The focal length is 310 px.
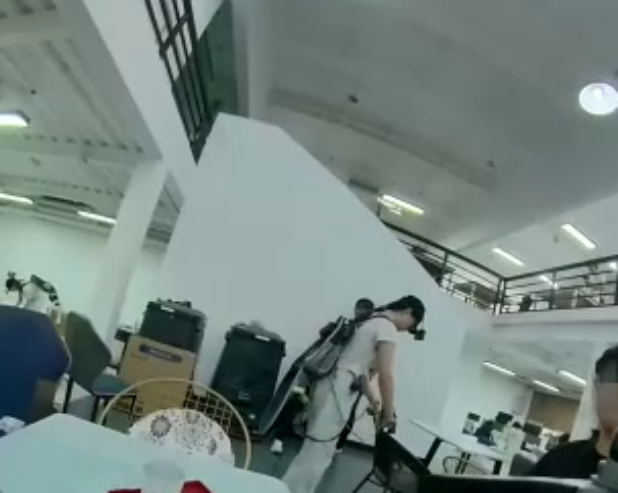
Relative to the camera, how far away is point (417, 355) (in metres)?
3.470

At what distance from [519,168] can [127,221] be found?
6.421 metres

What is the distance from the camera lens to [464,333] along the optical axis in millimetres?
3693

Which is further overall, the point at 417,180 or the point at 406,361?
the point at 417,180

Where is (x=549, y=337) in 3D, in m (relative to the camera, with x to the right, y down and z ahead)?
(3.608, 1.077, 3.961)

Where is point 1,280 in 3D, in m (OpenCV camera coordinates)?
(-4.794, 0.149, 3.535)

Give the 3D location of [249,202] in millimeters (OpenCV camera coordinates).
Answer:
(-663, -516, 3605)

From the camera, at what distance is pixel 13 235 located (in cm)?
382.2

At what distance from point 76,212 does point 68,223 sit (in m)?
0.218

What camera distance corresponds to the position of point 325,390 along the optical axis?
1570mm

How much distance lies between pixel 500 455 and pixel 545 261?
231.96 inches

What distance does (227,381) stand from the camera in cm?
243.8

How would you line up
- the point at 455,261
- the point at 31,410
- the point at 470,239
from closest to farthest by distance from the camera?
1. the point at 31,410
2. the point at 455,261
3. the point at 470,239

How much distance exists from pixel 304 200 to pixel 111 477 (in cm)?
349.7

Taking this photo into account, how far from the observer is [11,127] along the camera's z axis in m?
2.791

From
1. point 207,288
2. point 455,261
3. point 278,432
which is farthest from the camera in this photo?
point 455,261

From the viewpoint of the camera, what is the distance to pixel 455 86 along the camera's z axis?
463.7cm

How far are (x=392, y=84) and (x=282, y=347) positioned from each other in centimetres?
455.7

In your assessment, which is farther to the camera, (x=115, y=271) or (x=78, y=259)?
(x=78, y=259)

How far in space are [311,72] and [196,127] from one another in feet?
8.251

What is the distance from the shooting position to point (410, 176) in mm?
6413

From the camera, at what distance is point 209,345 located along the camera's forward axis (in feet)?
9.730

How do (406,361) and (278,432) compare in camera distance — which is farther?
(406,361)
